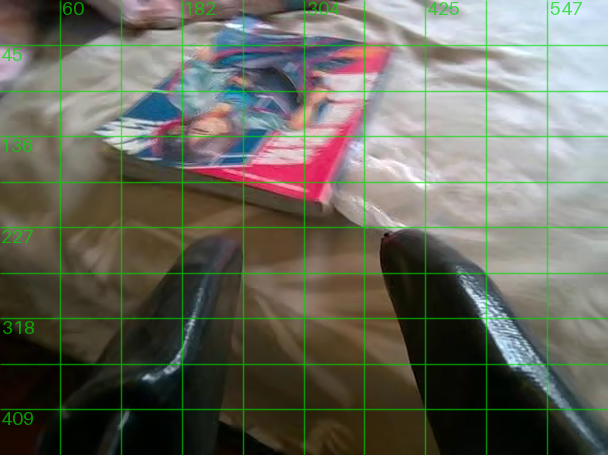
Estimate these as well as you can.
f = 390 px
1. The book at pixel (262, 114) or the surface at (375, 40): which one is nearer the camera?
The book at pixel (262, 114) is closer.
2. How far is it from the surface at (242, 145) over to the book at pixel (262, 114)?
Looks like 0.037 m.
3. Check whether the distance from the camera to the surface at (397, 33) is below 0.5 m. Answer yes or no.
yes
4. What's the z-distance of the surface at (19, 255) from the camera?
Maybe 0.252 m.
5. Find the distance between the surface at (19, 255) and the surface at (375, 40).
0.346 m or so.
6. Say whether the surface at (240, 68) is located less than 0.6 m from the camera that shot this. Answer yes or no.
yes
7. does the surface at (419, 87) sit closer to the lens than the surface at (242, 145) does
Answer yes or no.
no
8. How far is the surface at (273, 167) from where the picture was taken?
About 0.223 m.
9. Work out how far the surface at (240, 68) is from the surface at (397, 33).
Looks like 0.173 m.
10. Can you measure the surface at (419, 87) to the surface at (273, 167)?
Roughly 0.164 m in a straight line.
